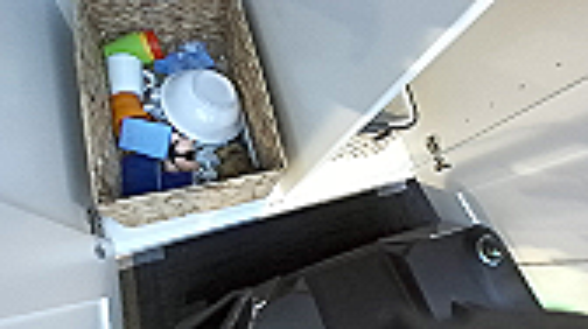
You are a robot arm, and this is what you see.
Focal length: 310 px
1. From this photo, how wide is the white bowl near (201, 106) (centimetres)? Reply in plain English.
15.4 cm
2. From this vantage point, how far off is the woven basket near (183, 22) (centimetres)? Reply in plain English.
Roughly 71.3 cm.
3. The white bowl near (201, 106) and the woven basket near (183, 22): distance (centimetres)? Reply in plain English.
23.3 cm or so.
